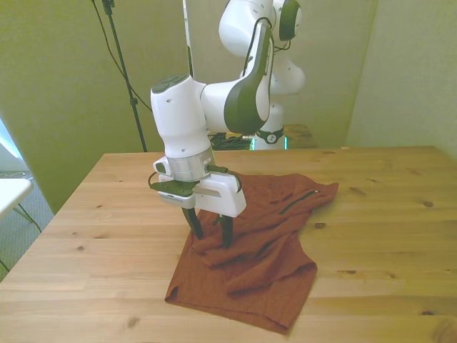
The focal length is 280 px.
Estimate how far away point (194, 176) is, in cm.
50.8
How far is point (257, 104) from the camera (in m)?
0.482
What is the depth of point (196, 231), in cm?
64.0
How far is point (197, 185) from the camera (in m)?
0.537
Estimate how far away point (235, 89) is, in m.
0.489
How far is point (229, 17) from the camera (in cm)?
60.4
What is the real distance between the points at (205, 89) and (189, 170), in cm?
15.7
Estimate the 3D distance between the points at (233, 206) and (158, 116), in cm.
20.1
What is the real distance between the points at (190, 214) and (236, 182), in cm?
17.5
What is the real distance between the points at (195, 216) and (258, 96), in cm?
29.8
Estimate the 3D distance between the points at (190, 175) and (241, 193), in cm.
9.9
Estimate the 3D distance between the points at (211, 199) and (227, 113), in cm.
16.1
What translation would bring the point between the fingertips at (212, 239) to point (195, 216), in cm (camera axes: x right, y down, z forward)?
-3.9, -5.2, 0.4
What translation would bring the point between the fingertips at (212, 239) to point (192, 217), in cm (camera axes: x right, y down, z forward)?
-4.4, -5.0, -0.2
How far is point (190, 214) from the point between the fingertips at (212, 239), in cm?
7.6
